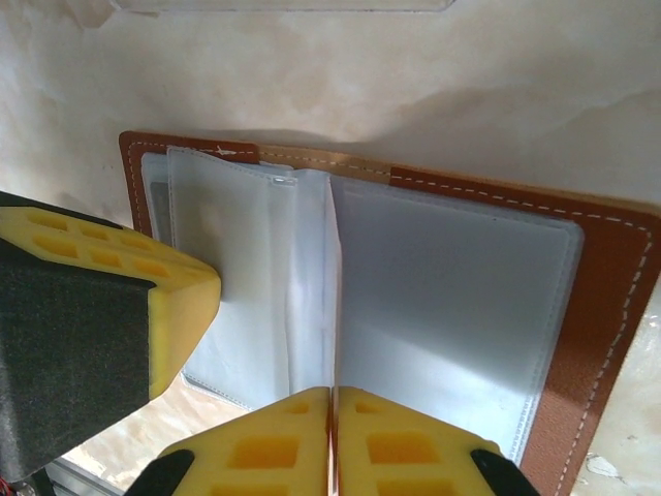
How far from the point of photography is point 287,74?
112 millimetres

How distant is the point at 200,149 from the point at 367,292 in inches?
2.72

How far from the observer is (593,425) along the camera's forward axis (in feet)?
0.355

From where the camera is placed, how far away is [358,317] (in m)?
0.127

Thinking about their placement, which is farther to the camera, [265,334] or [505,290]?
[265,334]

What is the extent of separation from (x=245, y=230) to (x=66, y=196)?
0.325ft

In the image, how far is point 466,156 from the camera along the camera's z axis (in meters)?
0.100

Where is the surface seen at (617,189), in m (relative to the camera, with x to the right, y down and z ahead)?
(0.064, -0.014, 0.089)

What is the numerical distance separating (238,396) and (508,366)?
0.101m

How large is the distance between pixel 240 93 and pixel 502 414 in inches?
4.80

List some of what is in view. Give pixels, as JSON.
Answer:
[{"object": "clear tray", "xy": [279, 4]}]

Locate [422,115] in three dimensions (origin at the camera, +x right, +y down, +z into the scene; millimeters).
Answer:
(23, -34, 101)

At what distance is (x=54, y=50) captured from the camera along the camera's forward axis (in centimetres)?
14.5

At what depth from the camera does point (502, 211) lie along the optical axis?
0.326 feet

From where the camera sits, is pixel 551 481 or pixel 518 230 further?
pixel 551 481

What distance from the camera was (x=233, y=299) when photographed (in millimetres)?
140

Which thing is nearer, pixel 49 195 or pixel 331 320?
pixel 331 320

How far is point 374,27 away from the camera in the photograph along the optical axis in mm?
98
